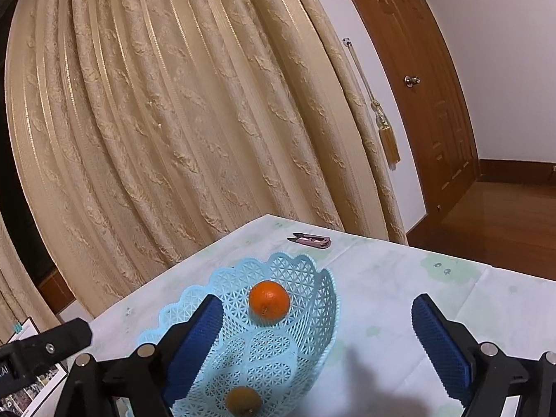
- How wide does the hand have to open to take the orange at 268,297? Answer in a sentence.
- The orange at 268,297 has a width of 40 mm.
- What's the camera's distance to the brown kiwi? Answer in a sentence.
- The picture puts the brown kiwi at a depth of 142 mm.
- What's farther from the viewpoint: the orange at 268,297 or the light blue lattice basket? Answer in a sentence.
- For the orange at 268,297 versus the light blue lattice basket, the deeper object is the orange.
